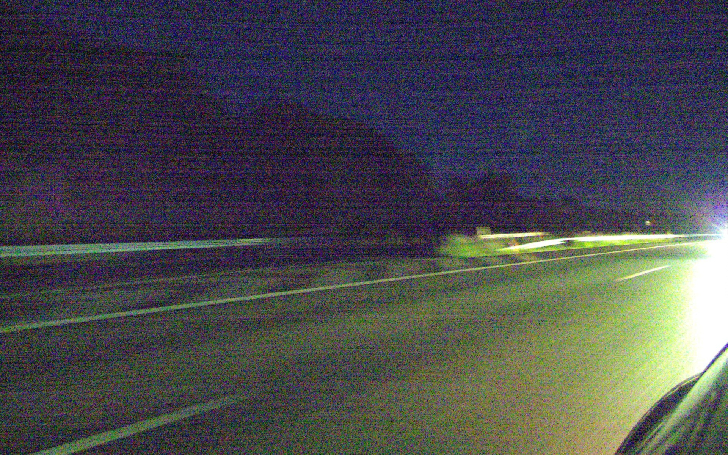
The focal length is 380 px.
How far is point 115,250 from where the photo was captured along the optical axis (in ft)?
45.0

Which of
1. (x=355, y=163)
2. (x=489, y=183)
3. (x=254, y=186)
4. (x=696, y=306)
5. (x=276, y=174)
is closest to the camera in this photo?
(x=696, y=306)

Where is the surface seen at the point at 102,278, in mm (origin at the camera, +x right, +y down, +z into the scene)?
(-6553, 1368, 9610)

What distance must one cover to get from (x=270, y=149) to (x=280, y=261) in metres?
11.5

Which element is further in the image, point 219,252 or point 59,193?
point 219,252

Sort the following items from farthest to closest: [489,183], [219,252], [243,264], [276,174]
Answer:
[489,183] > [276,174] > [219,252] > [243,264]

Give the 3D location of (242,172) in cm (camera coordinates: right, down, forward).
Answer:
(-621, -262, 2013)

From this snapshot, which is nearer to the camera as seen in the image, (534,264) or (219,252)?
(534,264)

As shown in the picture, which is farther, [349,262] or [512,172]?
[512,172]

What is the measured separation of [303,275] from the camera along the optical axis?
34.7 ft

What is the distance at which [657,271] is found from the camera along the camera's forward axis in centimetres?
1246

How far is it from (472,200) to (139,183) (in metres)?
45.1

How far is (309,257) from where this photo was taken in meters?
16.1

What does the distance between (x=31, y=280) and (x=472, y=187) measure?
166 feet

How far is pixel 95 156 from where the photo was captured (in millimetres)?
14374

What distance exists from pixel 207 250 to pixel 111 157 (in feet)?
16.8

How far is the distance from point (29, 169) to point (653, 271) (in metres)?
22.4

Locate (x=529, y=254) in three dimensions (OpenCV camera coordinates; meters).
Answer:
(8.64, 1.55, 19.04)

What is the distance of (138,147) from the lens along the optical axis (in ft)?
51.6

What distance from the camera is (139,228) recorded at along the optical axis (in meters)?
18.7

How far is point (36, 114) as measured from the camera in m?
14.4

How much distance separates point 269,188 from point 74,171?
10.8 m

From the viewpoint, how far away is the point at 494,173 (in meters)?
61.3
